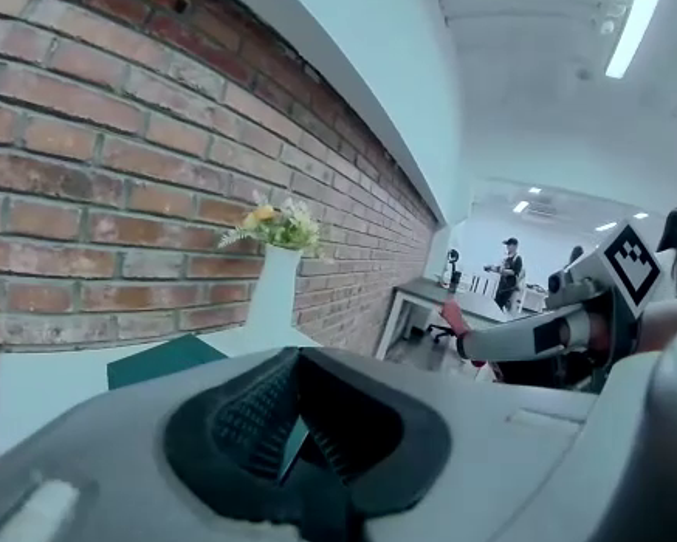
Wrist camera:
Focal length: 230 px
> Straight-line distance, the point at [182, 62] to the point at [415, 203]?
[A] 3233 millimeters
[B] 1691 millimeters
[B]
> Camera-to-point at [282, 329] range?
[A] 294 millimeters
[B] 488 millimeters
[B]
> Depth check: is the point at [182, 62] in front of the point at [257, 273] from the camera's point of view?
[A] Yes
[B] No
[A]
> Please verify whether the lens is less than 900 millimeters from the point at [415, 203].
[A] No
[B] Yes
[A]
